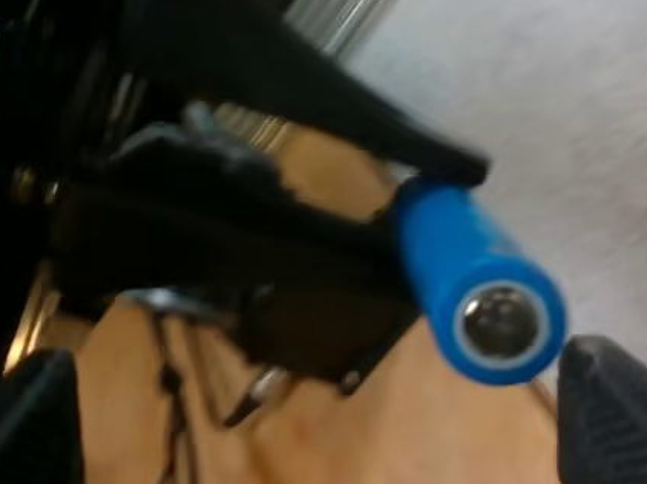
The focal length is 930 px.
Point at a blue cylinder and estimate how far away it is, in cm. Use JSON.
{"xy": [462, 262], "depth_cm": 14.3}
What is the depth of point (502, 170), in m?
0.505
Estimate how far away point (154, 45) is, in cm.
16.4
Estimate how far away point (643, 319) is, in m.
0.407
